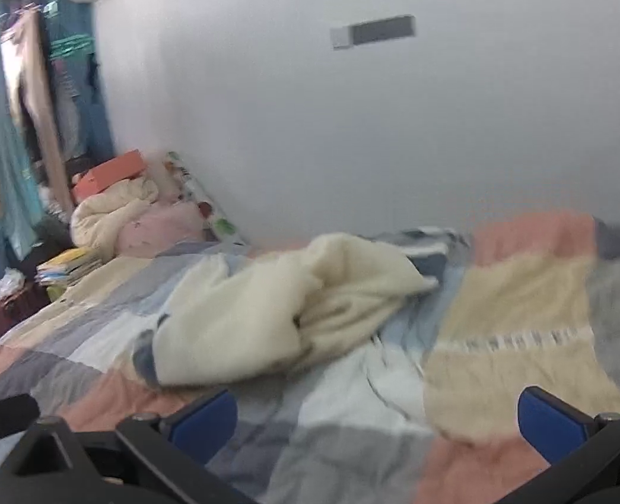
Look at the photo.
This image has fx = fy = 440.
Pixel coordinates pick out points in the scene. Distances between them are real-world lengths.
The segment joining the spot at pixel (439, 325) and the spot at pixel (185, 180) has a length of 6.3 feet.
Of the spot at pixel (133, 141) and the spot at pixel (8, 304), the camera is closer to the spot at pixel (8, 304).
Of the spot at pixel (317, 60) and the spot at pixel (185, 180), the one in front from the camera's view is the spot at pixel (317, 60).
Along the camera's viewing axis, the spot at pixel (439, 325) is 2.0 feet out.
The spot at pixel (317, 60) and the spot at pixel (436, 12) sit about 1.8 feet from each other.
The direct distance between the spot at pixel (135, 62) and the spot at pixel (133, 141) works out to 1.5 feet.
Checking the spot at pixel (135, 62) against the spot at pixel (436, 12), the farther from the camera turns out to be the spot at pixel (135, 62).
